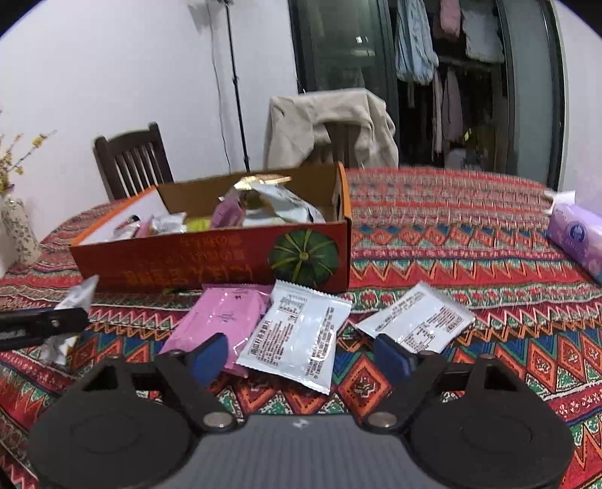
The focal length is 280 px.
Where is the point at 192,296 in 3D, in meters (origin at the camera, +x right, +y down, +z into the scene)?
(-0.110, 0.025, 0.265)

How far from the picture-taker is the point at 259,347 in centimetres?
17.9

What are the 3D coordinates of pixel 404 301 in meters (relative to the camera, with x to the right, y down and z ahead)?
(0.083, 0.024, 0.216)

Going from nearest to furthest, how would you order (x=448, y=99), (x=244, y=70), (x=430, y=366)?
(x=430, y=366)
(x=244, y=70)
(x=448, y=99)

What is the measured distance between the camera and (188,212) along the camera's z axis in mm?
462

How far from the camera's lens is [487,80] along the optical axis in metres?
2.374

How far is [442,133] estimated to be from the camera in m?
2.570

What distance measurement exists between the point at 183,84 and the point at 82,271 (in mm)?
1413

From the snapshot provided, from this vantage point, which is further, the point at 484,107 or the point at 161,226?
the point at 484,107

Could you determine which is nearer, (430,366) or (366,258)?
(430,366)

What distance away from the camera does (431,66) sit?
5.783ft

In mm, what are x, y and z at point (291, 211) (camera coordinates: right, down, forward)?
(-10, -55, 252)

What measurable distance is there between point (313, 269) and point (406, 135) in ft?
10.344

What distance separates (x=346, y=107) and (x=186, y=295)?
41.06 inches

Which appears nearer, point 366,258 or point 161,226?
point 366,258

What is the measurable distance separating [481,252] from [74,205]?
103.5 centimetres

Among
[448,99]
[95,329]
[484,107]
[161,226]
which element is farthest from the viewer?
[484,107]

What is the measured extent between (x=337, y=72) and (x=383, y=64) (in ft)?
1.121

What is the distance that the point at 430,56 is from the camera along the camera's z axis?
168.9 centimetres

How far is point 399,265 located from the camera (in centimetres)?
27.8

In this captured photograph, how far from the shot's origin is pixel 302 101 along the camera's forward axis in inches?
39.74

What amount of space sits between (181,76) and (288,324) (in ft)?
5.221

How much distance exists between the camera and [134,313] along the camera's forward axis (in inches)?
9.83
